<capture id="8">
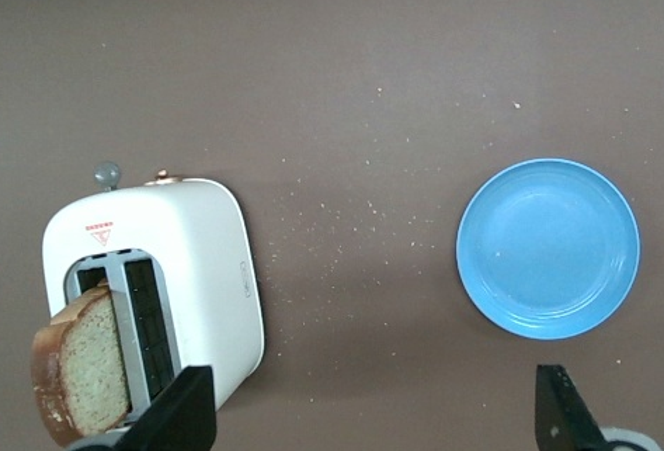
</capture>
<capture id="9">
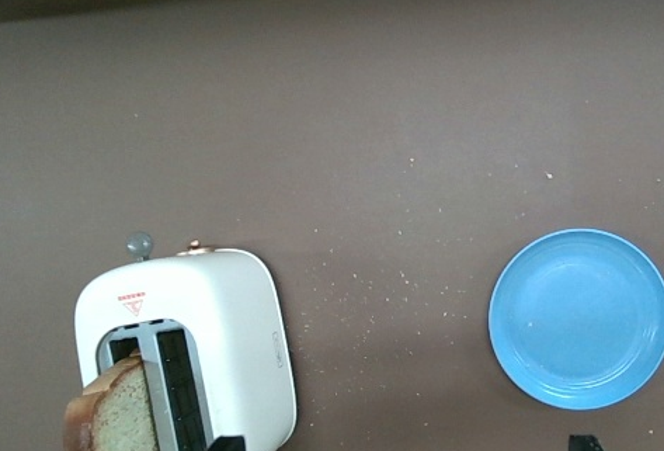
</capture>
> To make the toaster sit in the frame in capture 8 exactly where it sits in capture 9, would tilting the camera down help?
No
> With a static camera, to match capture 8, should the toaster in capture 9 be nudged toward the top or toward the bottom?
Toward the top
